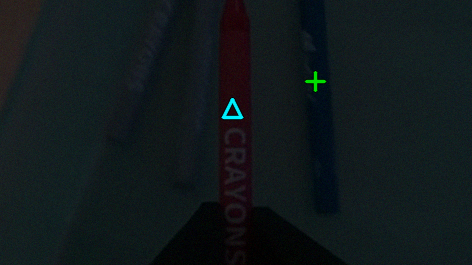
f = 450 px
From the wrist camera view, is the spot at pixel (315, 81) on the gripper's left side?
no

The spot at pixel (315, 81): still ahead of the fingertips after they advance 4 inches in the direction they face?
no

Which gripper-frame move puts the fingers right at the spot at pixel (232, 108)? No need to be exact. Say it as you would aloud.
left zero inches, up one inch and forward zero inches

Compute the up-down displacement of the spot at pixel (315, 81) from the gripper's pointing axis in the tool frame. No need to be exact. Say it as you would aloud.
up one inch

